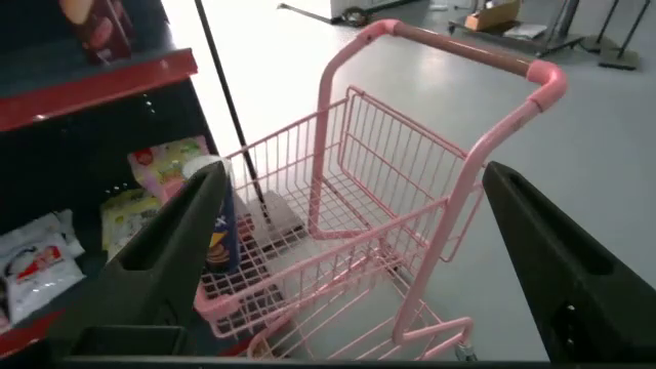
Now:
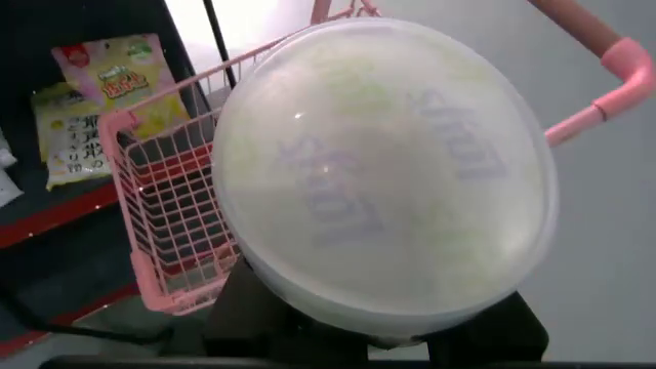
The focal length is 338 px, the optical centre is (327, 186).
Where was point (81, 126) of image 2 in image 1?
[138, 219]
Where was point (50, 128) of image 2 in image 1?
[114, 223]
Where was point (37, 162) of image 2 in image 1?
[98, 251]
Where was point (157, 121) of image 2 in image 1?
hidden
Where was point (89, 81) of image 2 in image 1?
[151, 176]
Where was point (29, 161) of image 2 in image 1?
[92, 251]
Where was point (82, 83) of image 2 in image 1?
[146, 178]
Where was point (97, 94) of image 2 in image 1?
[156, 186]
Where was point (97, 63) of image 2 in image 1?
[159, 161]
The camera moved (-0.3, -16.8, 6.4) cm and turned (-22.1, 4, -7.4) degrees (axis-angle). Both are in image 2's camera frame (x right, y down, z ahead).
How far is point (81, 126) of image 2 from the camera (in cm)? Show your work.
Match in image 1: (138, 219)
Lens distortion: small
With the camera's turn undone = (138, 219) rotated by (22.1, -4, 7.4) degrees = (100, 55)
Parallax in y = 55 - 126 = -71 px
Pixels from centre = 55 - 186 = -131 px
Depth = (focal length · move down - pixels from centre · move ahead) / parallax = (338 · (-16.8) - (-131) · 6.4) / (-71) = (-5678.4 - (-838.4)) / (-71) = -4840 / (-71) = 68.2 cm
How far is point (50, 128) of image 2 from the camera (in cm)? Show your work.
Match in image 1: (114, 223)
Lens distortion: small
With the camera's turn undone = (114, 223) rotated by (22.1, -4, 7.4) degrees = (73, 56)
Parallax in y = 56 - 128 = -72 px
Pixels from centre = 56 - 186 = -130 px
Depth = (focal length · move down - pixels from centre · move ahead) / parallax = (338 · (-16.8) - (-130) · 6.4) / (-72) = (-5678.4 - (-832)) / (-72) = -4846.4 / (-72) = 67.3 cm
